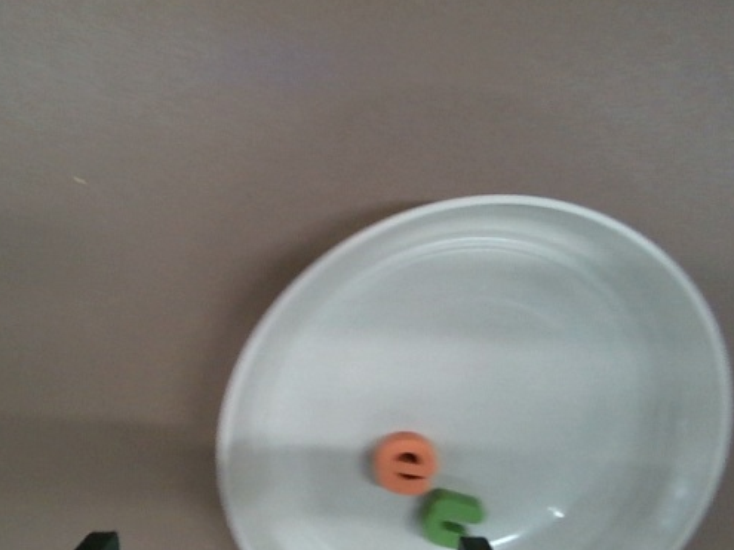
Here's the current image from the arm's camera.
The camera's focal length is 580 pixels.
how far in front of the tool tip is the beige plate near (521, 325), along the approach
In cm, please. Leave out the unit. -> 6.9
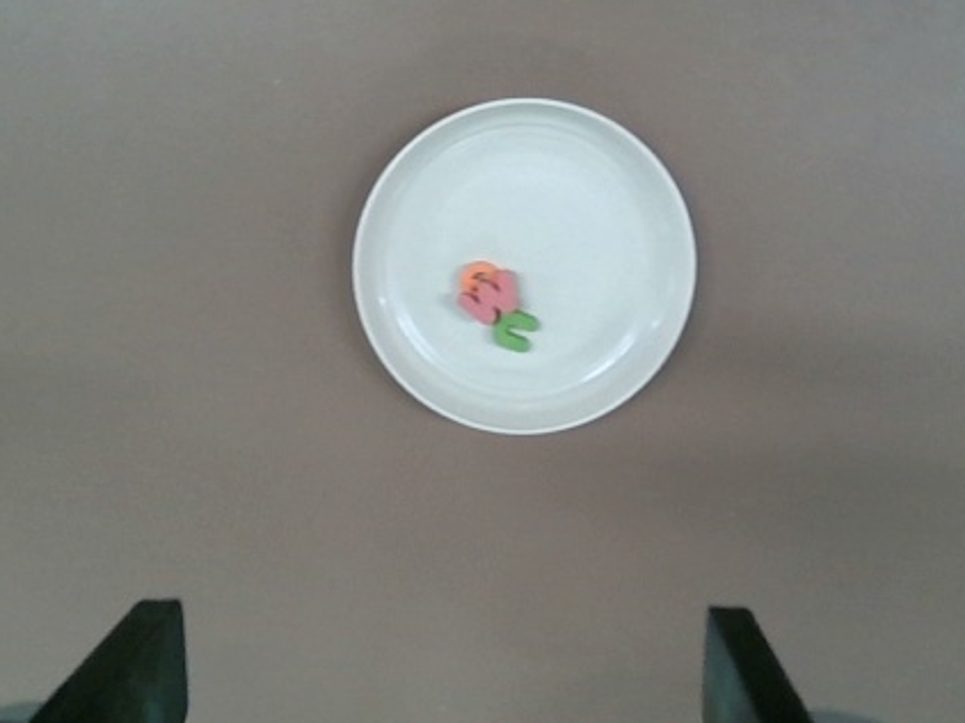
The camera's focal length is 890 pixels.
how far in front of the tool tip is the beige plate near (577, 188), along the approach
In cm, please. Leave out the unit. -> 37.1
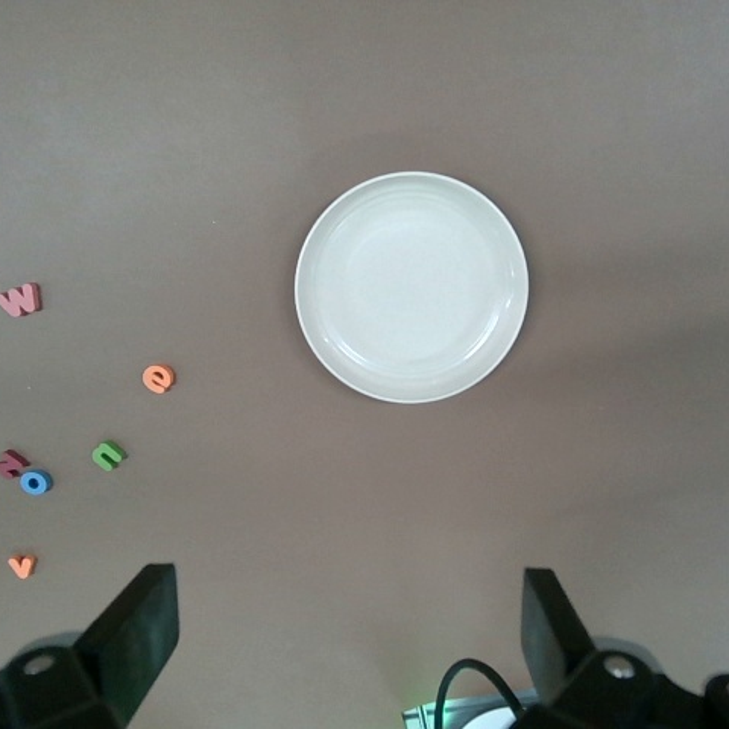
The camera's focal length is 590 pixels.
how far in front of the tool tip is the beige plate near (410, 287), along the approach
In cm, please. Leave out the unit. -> 36.6
